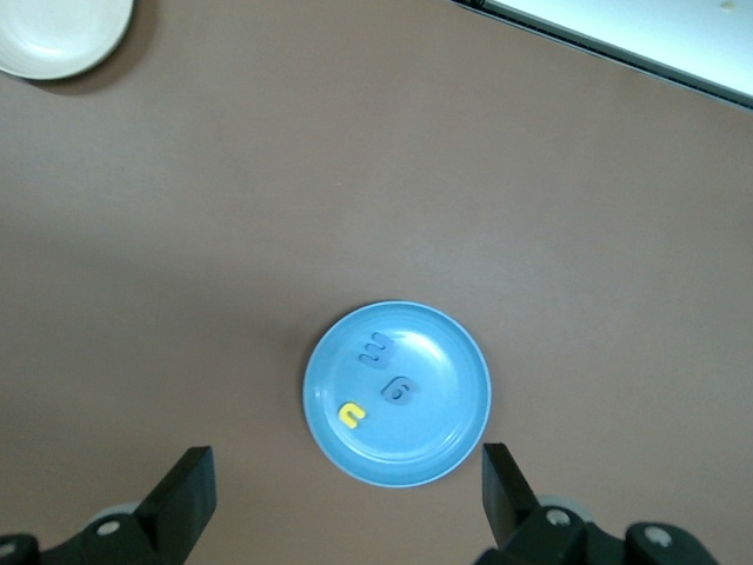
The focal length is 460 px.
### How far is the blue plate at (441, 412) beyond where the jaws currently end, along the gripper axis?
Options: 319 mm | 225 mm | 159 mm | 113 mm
319 mm

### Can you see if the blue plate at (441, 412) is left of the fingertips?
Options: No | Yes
No

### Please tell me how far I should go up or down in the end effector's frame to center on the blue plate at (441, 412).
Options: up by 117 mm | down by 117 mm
down by 117 mm

